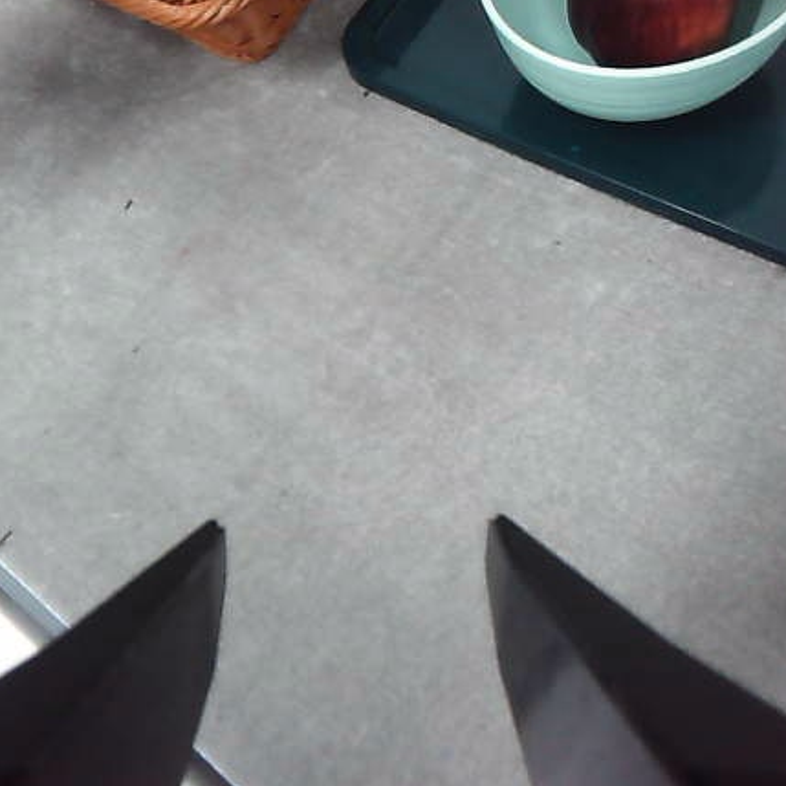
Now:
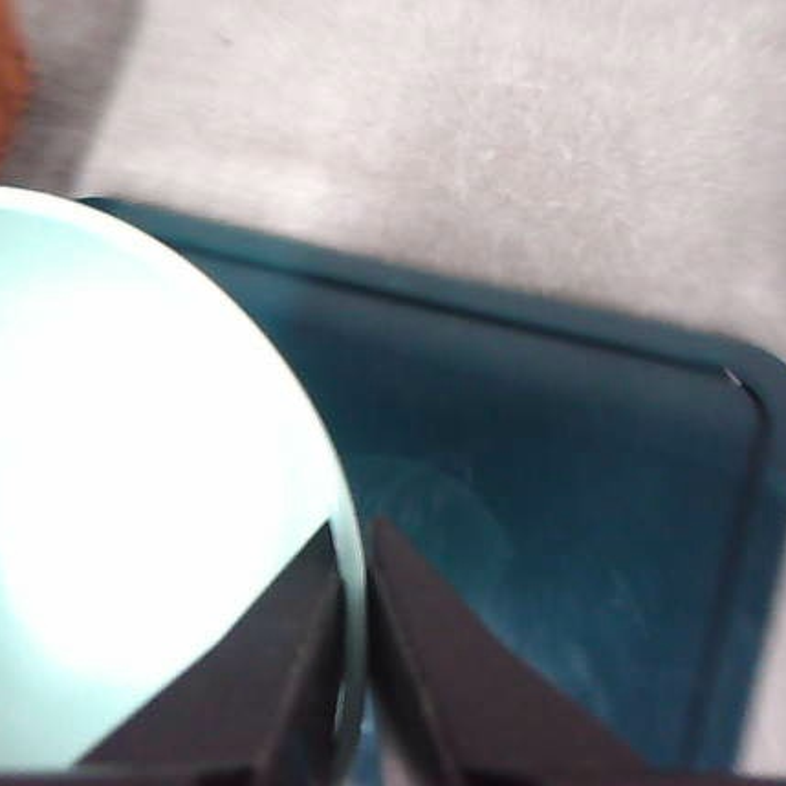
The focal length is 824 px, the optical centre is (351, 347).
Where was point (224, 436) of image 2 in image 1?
out of view
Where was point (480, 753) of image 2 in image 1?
on the gripper
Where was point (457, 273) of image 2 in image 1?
out of view
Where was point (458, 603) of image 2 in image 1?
on the gripper
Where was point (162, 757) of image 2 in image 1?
on the gripper
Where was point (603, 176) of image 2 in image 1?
out of view
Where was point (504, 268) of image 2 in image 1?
out of view
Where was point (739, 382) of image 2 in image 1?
out of view
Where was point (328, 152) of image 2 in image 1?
out of view
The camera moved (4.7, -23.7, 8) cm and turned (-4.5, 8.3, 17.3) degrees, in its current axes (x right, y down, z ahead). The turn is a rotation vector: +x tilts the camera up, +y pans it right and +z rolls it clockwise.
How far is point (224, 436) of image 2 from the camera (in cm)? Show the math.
Same point in image 1: out of view, so can't triangulate
Depth: about 15.1 cm
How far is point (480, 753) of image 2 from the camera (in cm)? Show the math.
Same point in image 1: it moves with the camera, so can't triangulate
Depth: about 6.8 cm
